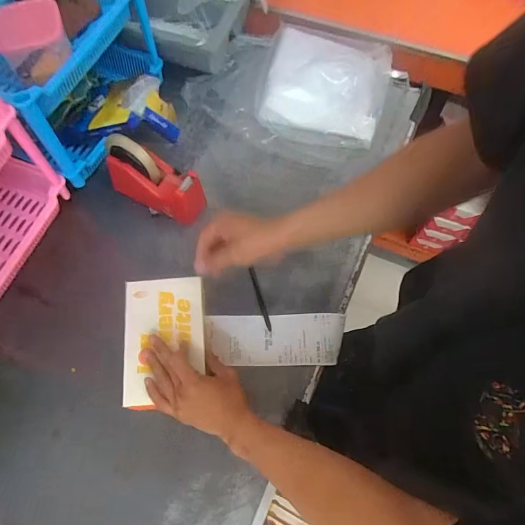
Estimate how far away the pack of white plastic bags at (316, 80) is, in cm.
69.9
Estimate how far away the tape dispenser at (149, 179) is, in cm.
58.6
